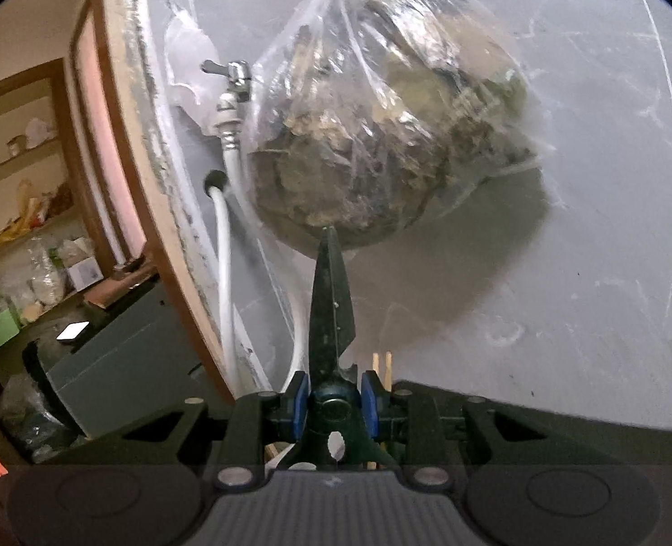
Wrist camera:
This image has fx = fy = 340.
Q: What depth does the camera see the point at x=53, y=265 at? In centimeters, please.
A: Measured from the camera, the point at x=53, y=265 is 117.3 centimeters away.
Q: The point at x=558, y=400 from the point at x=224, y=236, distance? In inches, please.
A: The estimated distance from the point at x=224, y=236 to the point at x=558, y=400 is 19.5 inches.
